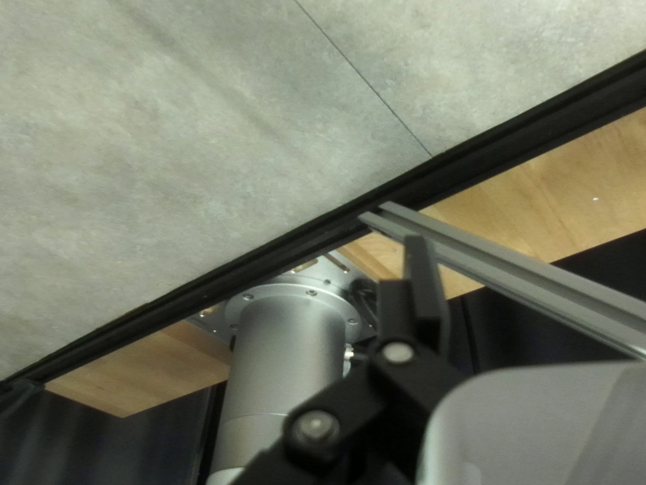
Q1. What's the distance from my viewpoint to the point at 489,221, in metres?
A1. 0.398m

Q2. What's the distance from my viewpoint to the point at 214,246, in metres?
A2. 0.436m

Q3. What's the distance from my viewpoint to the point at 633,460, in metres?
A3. 0.066m

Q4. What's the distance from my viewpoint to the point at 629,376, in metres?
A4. 0.078m

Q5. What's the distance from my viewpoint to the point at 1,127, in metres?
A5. 0.361m

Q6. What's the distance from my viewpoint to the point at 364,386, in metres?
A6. 0.110m

